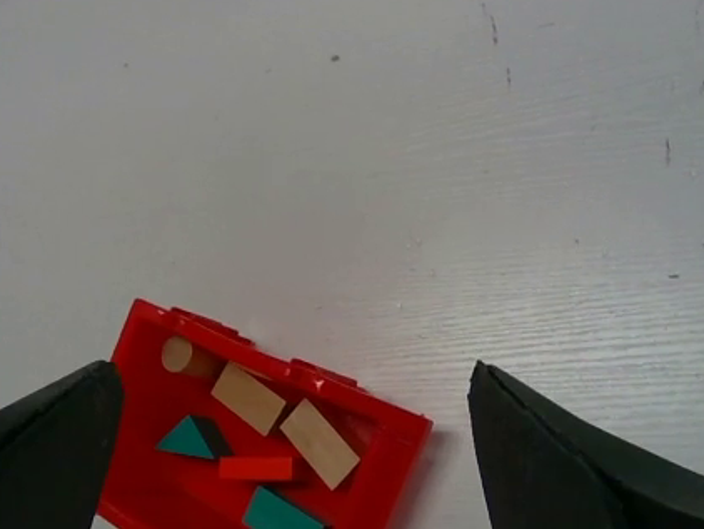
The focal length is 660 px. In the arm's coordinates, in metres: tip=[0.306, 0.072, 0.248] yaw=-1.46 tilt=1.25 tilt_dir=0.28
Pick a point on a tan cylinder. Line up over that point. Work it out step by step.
Tan cylinder: pixel (182, 357)
Going straight down, the gripper lands at: (513, 462)
Offset right in the picture: about -0.179 m
Offset up in the picture: about 0.063 m
Picture right, in the arm's axes = (cos(yaw), sin(yaw)) = (cos(-1.46), sin(-1.46)) = (0.111, -0.994)
Picture up, in the arm's axes = (-sin(yaw), cos(yaw)) = (0.994, 0.111)
Move = offset right * picture right + offset up * picture up = -0.179 * (0.111, -0.994) + 0.063 * (0.994, 0.111) = (0.043, 0.185) m
Goal = tip + move = (0.306, 0.072) + (0.043, 0.185) = (0.349, 0.257) m
Length of the move = sqrt(0.043^2 + 0.185^2) = 0.190 m
Already lined up (within 0.02 m)? 0.190 >= 0.02, so no
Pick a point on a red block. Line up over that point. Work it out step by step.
Red block: pixel (252, 469)
Going straight down, the gripper lands at: (513, 462)
Offset right in the picture: about -0.146 m
Offset up in the picture: about -0.001 m
Picture right, in the arm's axes = (cos(yaw), sin(yaw)) = (cos(-1.46), sin(-1.46)) = (0.111, -0.994)
Picture up, in the arm's axes = (-sin(yaw), cos(yaw)) = (0.994, 0.111)
Move = offset right * picture right + offset up * picture up = -0.146 * (0.111, -0.994) + (-0.001) * (0.994, 0.111) = (-0.017, 0.145) m
Goal = tip + move = (0.306, 0.072) + (-0.017, 0.145) = (0.289, 0.217) m
Length of the move = sqrt((-0.017)^2 + 0.145^2) = 0.146 m
Already lined up (within 0.02 m)? 0.146 >= 0.02, so no
